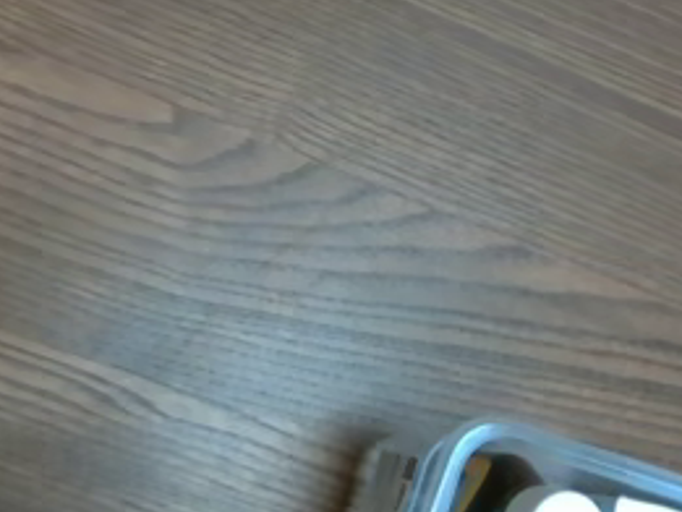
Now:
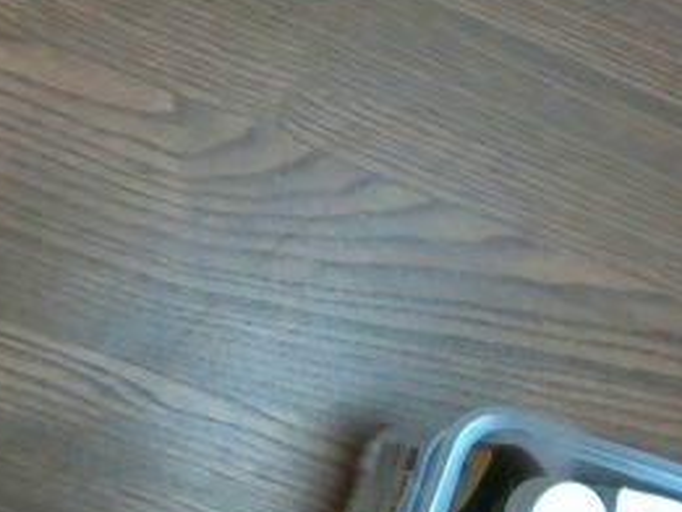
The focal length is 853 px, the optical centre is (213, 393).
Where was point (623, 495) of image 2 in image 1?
[621, 504]
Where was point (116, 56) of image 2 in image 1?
[115, 67]
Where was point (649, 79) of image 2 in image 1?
[645, 89]
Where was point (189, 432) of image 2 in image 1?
[188, 441]
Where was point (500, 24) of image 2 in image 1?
[496, 35]
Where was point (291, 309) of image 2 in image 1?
[289, 319]
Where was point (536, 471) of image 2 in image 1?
[535, 480]
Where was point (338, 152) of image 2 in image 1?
[336, 163]
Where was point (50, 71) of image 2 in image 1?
[50, 83]
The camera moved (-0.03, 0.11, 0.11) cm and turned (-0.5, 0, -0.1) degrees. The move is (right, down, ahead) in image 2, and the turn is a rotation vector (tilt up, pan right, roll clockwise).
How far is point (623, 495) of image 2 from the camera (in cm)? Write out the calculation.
In image 1: (621, 504)
Lens distortion: small
Without the rotation = (621, 504) rotated by (0.5, 0, 0.1) degrees = (620, 497)
Shift in x = 620 - 623 = -3 px, too small to triangulate
Depth by eye ~ 38.2 cm
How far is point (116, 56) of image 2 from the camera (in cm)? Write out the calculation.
In image 1: (115, 67)
Lens distortion: small
Without the rotation = (115, 67) rotated by (0.5, 0, 0.1) degrees = (115, 58)
Shift in y = 58 - 56 = 2 px, too small to triangulate
Depth by eye ~ 37.9 cm
